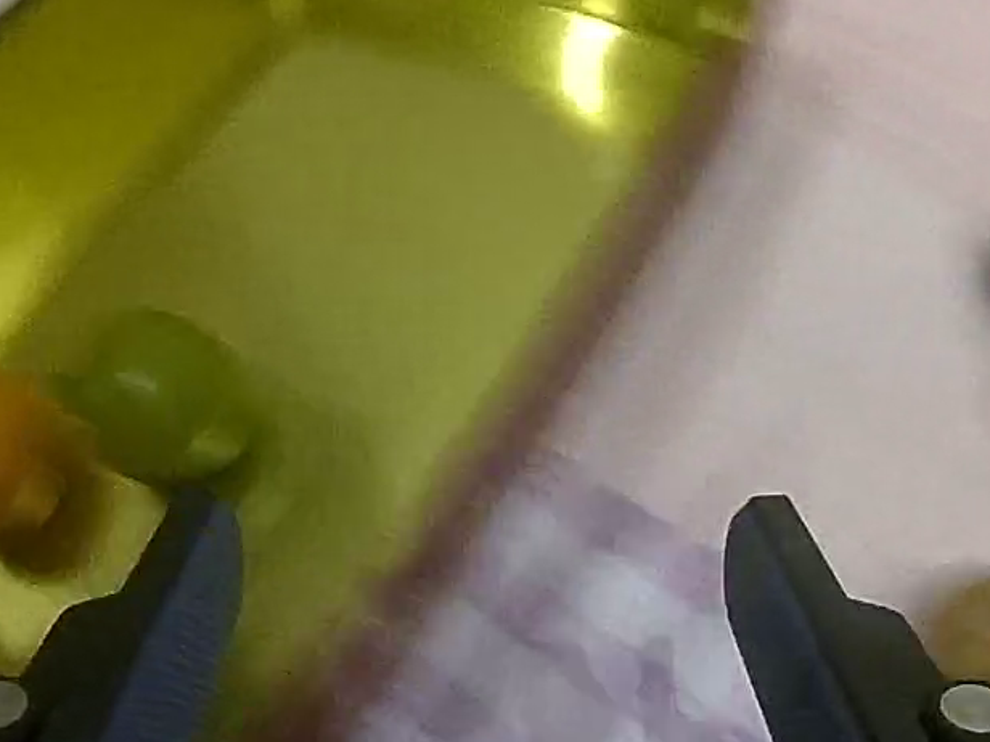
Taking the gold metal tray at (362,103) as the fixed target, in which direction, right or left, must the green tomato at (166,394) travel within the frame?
right

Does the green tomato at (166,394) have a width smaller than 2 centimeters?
no

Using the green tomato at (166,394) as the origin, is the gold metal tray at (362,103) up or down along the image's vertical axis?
up

